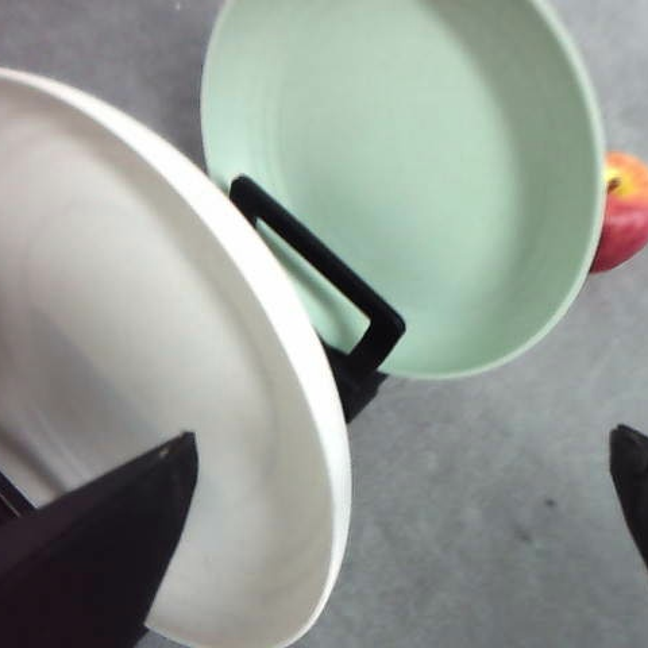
For alignment with the apple at pixel x=633, y=189, the direction of travel is right.
The lateral correction needed for the plate at pixel x=132, y=316 is to the left.
